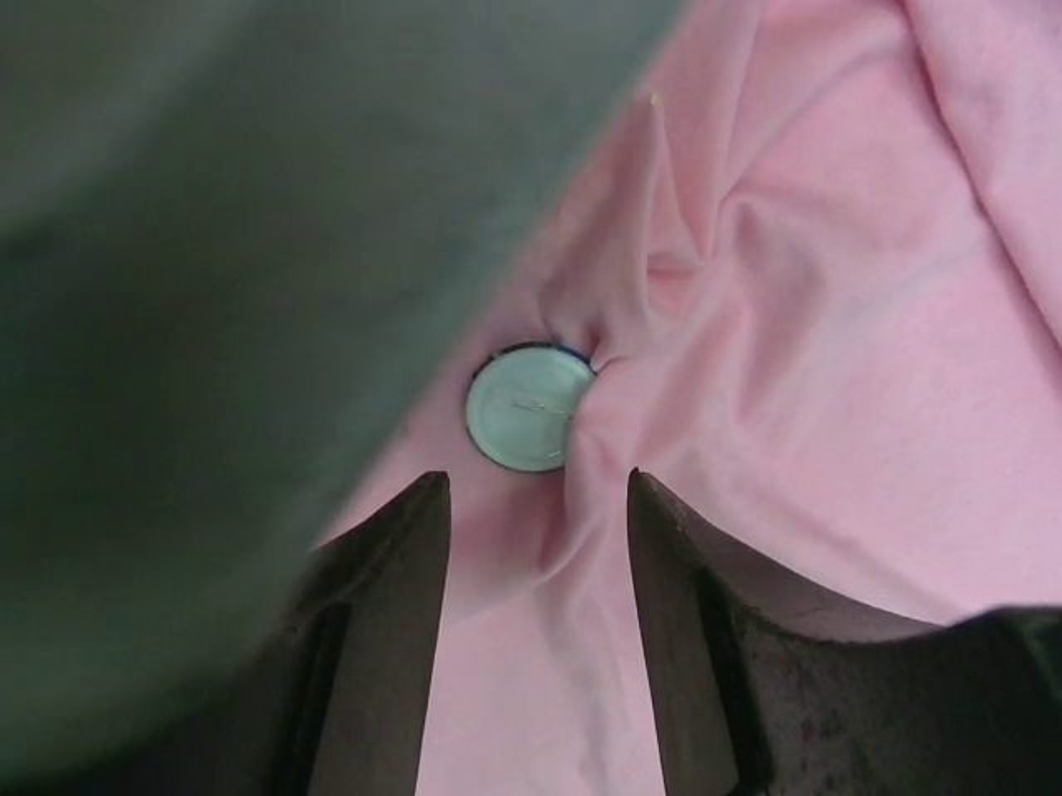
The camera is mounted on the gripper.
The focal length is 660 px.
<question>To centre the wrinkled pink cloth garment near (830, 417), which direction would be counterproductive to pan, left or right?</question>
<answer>left</answer>
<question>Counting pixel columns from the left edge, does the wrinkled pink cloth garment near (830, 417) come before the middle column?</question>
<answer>no</answer>
